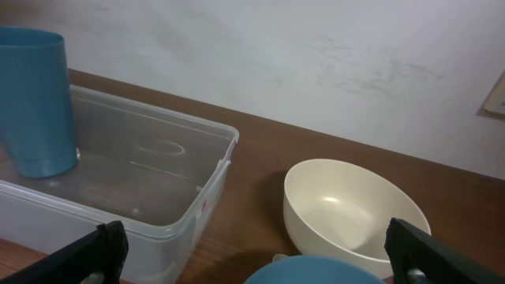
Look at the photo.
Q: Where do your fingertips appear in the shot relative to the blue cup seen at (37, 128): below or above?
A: below
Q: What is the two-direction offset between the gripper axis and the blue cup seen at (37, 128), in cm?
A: left: 24.7 centimetres / down: 3.8 centimetres
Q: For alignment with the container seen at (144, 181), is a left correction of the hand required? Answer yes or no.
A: yes
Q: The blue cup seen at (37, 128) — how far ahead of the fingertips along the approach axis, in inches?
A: 7.8 inches
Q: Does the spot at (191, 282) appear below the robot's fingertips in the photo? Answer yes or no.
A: yes
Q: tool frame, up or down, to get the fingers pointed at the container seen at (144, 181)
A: down
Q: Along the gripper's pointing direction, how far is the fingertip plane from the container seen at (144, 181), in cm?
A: 23.5 centimetres
